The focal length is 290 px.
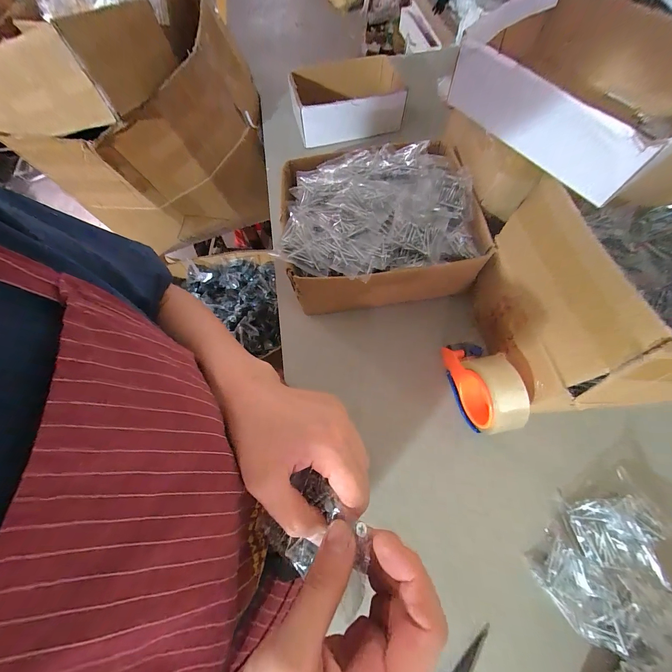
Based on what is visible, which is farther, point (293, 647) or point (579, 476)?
point (579, 476)

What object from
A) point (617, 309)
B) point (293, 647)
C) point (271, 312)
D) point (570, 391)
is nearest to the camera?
point (293, 647)

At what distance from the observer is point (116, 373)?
0.529 ft

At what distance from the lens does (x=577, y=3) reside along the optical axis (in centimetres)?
34.6

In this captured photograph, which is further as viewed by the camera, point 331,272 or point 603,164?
point 331,272

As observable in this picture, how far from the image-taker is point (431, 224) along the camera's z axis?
426mm

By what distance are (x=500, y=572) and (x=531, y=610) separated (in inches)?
1.78

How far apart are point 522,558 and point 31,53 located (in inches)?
41.25

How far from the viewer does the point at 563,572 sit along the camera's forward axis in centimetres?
33.9

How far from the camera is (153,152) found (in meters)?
0.630

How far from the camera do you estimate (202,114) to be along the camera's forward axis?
0.632 m

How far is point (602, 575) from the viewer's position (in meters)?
0.343

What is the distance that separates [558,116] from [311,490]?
15.95 inches

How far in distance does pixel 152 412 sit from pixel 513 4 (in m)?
0.540

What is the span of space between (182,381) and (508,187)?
1.558 ft

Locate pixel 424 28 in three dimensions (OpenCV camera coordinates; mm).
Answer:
(347, -1208, 1118)

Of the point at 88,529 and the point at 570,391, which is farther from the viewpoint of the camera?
the point at 570,391

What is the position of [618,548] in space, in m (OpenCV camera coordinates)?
(0.349, 0.262, 0.352)

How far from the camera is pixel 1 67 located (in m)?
0.483

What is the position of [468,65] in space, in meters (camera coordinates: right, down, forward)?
(0.147, -0.302, 0.318)

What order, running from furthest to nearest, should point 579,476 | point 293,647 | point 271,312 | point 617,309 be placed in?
1. point 271,312
2. point 579,476
3. point 617,309
4. point 293,647

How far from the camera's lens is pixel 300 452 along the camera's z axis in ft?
0.598

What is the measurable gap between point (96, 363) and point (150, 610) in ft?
0.417
